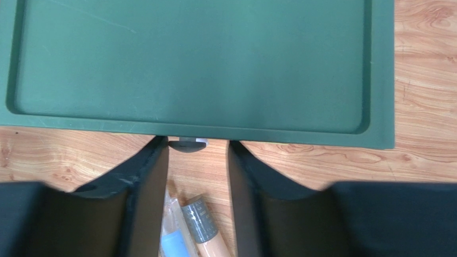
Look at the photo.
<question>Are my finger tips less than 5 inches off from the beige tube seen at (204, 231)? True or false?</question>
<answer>False.</answer>
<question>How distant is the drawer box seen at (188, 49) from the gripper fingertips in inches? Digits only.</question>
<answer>2</answer>
